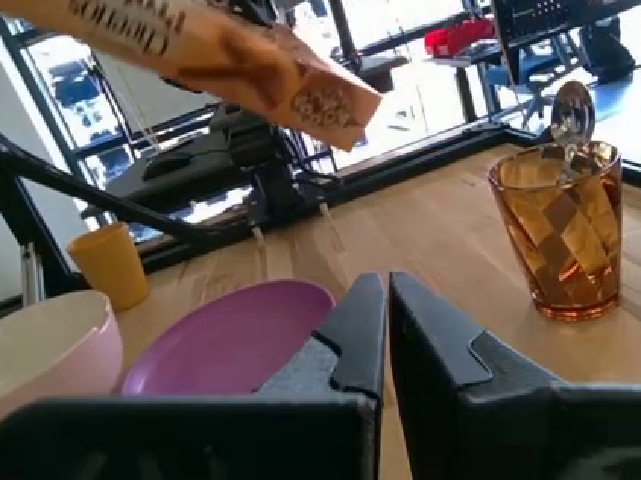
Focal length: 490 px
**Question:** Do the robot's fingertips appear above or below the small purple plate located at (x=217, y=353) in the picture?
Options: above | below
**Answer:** above

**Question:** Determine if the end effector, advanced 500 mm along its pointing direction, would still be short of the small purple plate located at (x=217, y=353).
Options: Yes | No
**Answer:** No

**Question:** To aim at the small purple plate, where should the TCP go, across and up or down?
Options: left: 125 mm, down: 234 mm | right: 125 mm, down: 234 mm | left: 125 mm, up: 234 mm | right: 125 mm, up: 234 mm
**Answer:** left: 125 mm, down: 234 mm

